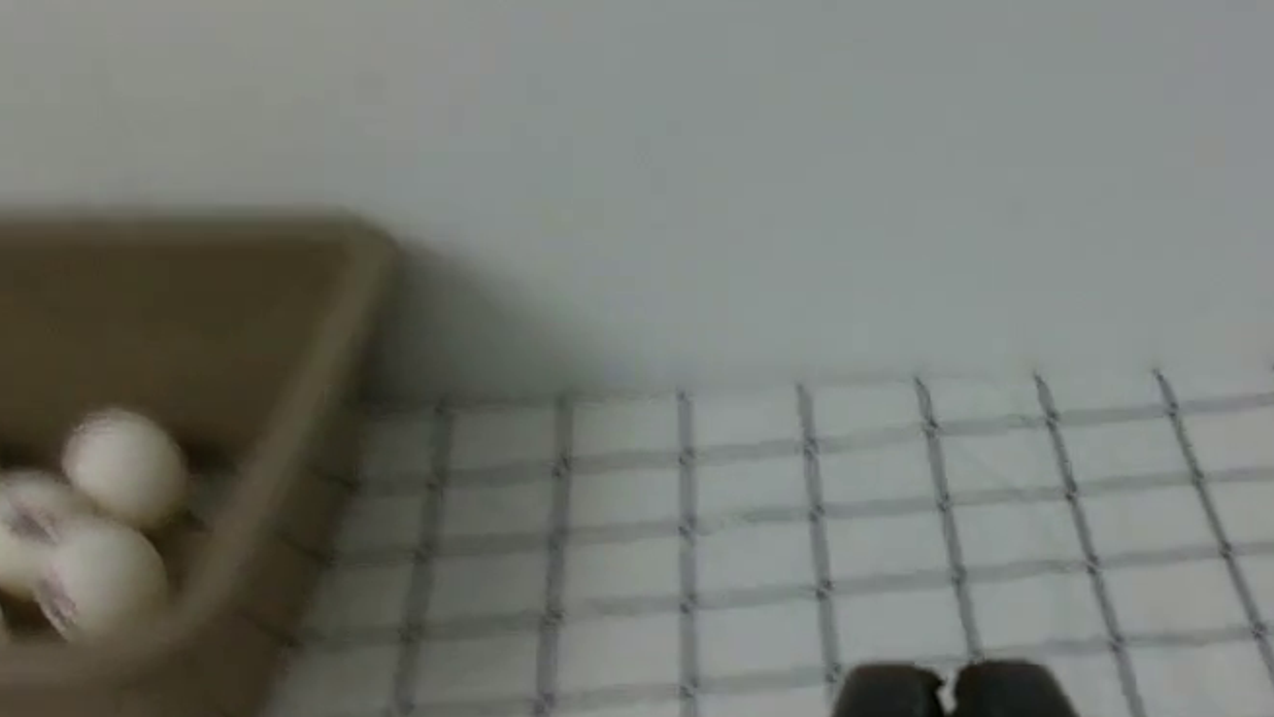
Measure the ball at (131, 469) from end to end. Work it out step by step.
Actual size ≈ 4.6 cm
Edges: (80, 423), (176, 510)
Size in the image = √((176 − 80)² + (510 − 423)²) = 130 px
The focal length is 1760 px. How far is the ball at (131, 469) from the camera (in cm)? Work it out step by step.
Distance = focal length × actual size / size in the image = 1760 × 4.6 / 130 = 62.3 cm
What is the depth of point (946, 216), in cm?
65.1
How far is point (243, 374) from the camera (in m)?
0.669
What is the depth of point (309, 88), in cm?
62.7
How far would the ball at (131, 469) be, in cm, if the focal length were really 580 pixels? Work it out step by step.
Distance = focal length × actual size / size in the image = 580 × 4.6 / 130 = 20.5 cm
